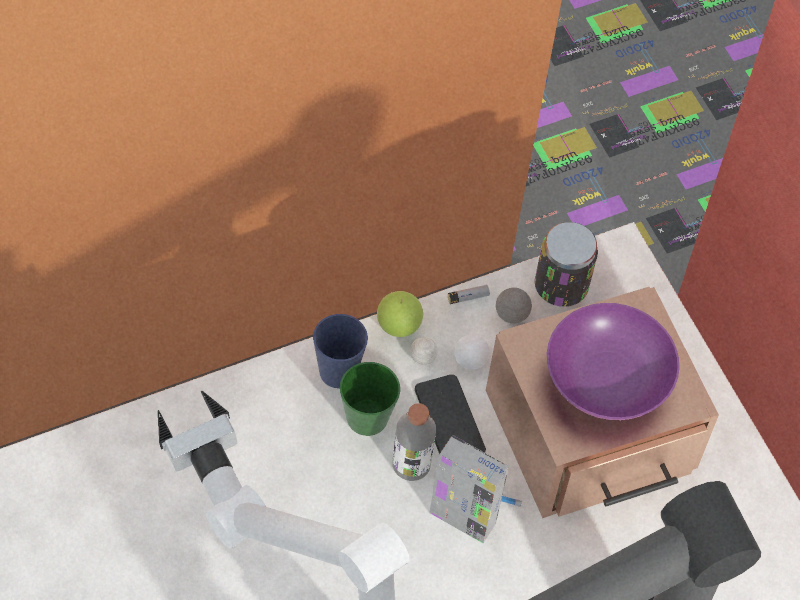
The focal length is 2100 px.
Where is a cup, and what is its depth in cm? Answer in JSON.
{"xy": [369, 396], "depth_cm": 322.1}
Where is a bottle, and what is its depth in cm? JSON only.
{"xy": [414, 443], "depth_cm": 306.5}
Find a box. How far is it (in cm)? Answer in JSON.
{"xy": [468, 488], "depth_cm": 300.5}
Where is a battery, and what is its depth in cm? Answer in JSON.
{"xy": [468, 294], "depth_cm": 332.1}
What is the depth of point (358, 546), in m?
2.660
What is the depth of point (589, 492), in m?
3.095
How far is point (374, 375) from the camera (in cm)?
318.0
